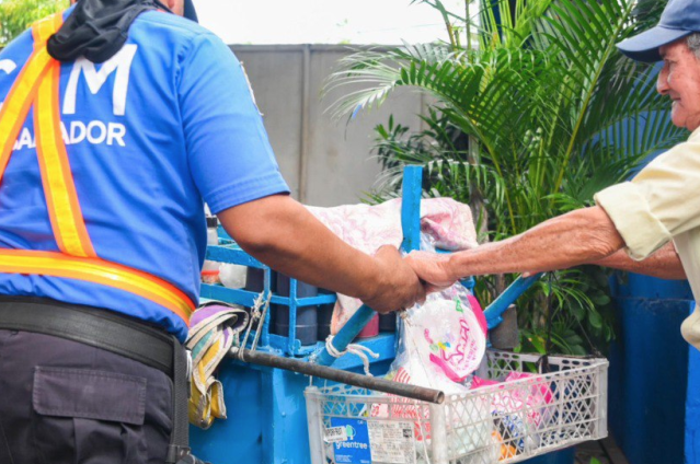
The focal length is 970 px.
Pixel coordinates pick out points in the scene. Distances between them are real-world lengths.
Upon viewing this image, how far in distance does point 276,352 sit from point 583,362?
1.14 metres

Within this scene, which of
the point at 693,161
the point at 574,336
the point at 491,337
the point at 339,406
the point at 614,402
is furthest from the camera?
the point at 614,402

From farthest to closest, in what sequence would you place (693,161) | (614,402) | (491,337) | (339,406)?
(614,402), (491,337), (339,406), (693,161)

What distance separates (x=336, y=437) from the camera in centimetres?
243

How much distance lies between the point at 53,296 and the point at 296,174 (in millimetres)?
9129

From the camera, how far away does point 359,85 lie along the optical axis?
35.9ft

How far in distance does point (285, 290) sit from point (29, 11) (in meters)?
20.2

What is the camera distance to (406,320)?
2657 mm

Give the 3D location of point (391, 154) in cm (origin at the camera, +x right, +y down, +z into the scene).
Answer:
(23, -42, 530)

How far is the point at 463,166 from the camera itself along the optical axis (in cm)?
427

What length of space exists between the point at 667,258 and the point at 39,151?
1536mm

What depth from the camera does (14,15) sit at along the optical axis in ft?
70.3

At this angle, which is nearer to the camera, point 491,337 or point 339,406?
point 339,406

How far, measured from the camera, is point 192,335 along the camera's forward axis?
253 centimetres

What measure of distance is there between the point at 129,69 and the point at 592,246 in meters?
0.98

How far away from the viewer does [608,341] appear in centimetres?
467

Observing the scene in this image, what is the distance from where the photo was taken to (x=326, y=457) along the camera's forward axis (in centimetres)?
244

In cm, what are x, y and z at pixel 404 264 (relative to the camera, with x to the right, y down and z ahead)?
(13, 8, 233)

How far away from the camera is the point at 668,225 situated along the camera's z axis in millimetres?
1870

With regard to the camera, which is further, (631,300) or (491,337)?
(631,300)

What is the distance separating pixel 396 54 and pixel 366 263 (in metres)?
2.18

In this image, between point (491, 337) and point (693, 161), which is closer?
point (693, 161)

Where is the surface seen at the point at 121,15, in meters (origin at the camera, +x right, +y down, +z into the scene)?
(-0.43, -0.41, 1.83)
